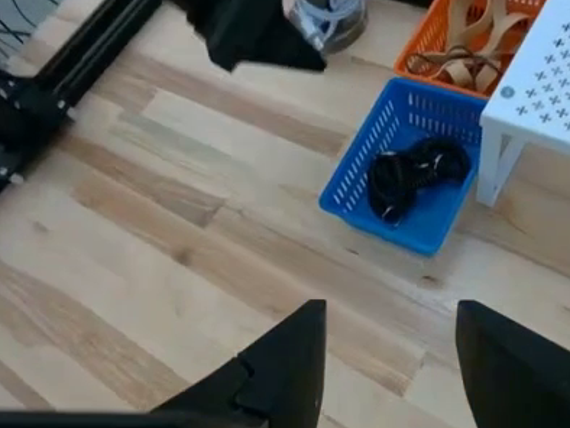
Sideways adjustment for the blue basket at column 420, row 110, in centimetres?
Just about 6.0 centimetres right.
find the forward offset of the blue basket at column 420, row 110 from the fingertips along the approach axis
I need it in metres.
I'd say 0.385 metres.
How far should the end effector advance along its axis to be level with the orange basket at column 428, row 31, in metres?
That'd be 0.429 metres.
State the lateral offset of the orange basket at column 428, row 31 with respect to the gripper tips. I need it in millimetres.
Something like 71 millimetres right.
